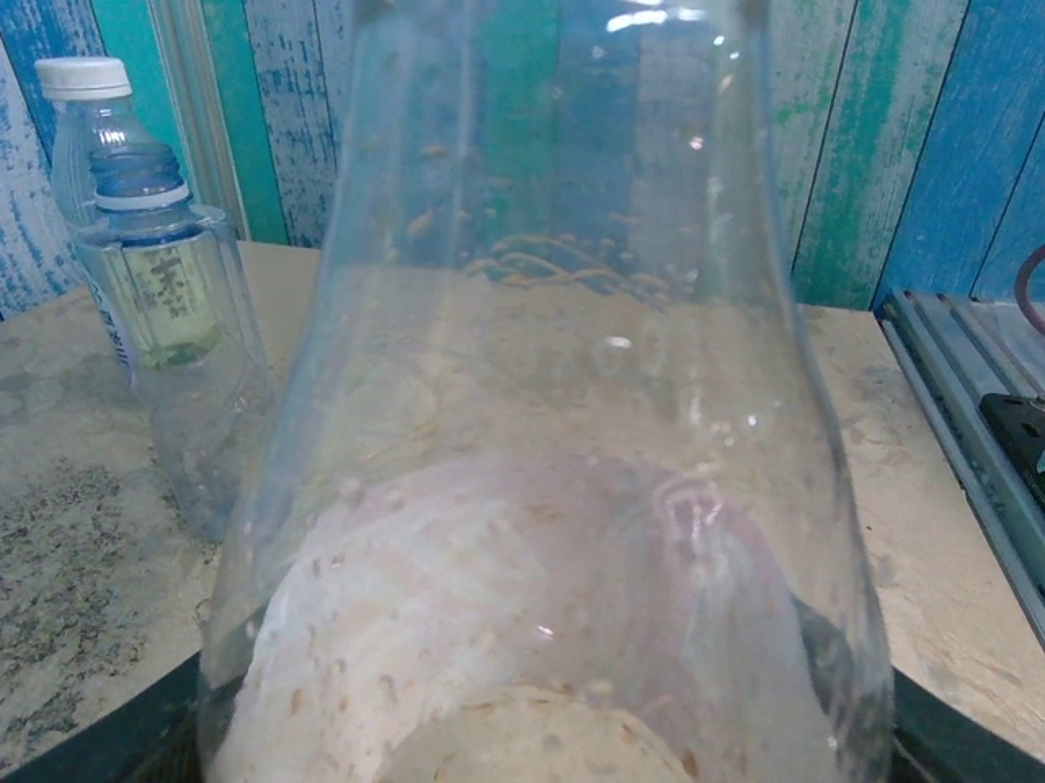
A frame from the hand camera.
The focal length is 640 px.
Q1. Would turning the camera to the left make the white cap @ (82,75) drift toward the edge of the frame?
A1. no

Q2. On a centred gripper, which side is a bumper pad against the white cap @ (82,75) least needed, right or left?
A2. right

